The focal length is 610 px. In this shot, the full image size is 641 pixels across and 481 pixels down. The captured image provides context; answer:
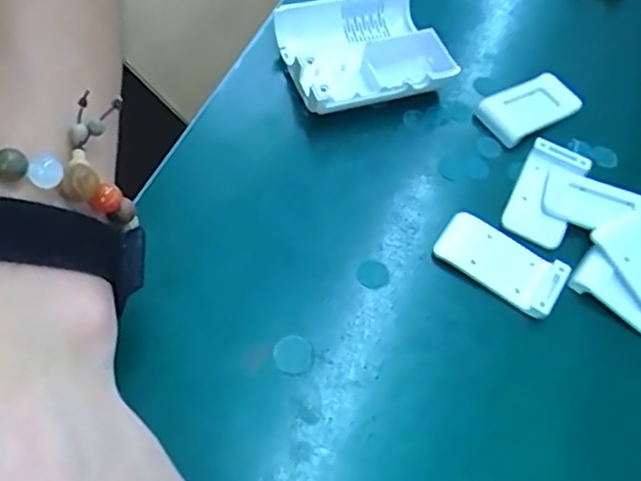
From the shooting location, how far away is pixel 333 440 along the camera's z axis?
0.230 m

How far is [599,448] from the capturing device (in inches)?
9.28

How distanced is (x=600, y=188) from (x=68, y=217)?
0.242m

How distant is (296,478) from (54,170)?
5.35 inches

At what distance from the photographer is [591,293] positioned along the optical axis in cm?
27.0

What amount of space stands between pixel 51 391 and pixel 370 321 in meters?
0.131

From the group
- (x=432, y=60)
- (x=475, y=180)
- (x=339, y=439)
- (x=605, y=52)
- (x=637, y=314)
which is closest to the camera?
(x=339, y=439)

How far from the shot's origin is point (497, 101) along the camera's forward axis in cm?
32.0

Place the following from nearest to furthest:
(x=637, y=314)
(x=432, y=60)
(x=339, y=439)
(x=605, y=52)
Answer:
(x=339, y=439)
(x=637, y=314)
(x=432, y=60)
(x=605, y=52)

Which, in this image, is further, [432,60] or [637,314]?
[432,60]

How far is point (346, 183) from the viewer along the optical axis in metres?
0.297

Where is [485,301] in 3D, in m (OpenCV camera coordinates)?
(0.072, 0.027, 0.267)

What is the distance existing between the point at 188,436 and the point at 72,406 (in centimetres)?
6.7

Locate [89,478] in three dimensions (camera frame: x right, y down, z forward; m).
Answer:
(-0.062, 0.064, 0.164)

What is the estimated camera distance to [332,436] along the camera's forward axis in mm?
231

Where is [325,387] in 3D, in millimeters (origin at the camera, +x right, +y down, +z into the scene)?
(2, 58, 240)

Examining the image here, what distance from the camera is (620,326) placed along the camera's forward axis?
0.873 ft

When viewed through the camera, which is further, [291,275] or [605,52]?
[605,52]

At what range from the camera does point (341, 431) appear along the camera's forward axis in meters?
0.232

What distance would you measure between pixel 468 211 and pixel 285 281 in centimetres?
9.3

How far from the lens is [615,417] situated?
0.790ft

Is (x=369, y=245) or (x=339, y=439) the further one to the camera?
(x=369, y=245)

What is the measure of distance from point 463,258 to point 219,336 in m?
0.112
